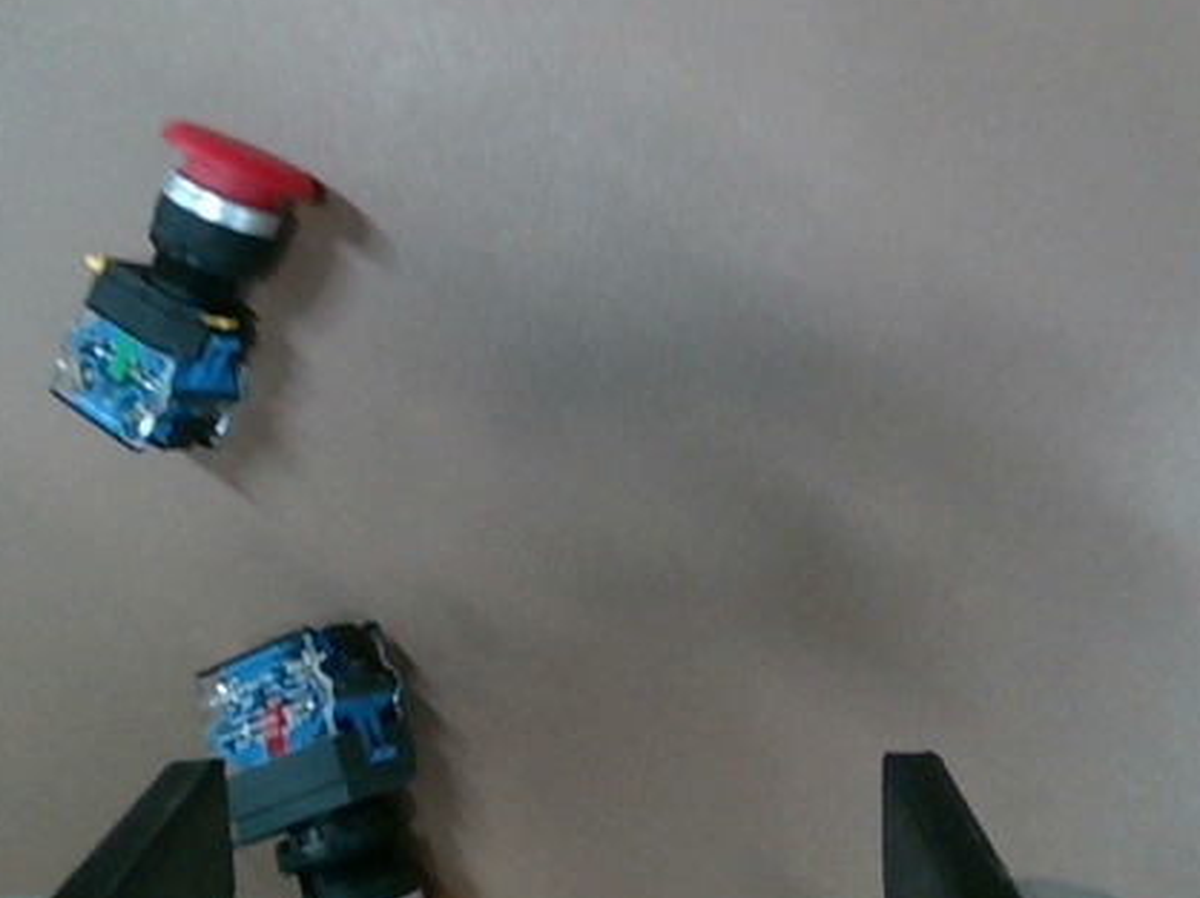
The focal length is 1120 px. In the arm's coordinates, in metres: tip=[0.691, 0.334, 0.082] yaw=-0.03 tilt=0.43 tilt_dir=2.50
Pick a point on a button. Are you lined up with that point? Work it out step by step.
Button: pixel (325, 827)
Where the gripper would land: (714, 689)
Offset right in the picture ~ -0.081 m
Offset up in the picture ~ -0.029 m
Picture right, in the arm's axes = (cos(yaw), sin(yaw)) = (cos(-0.03), sin(-0.03)) = (1.000, -0.030)
Picture up, in the arm's axes = (-sin(yaw), cos(yaw)) = (0.030, 1.000)
Move = offset right * picture right + offset up * picture up = -0.081 * (1.000, -0.030) + (-0.029) * (0.030, 1.000) = (-0.082, -0.027) m
New position = tip + move = (0.691, 0.334) + (-0.082, -0.027) = (0.609, 0.307) m
Distance to move = sqrt((-0.082)**2 + (-0.027)**2) = 0.086 m
Lined up (within 0.02 m)? 0.086 >= 0.02, so no
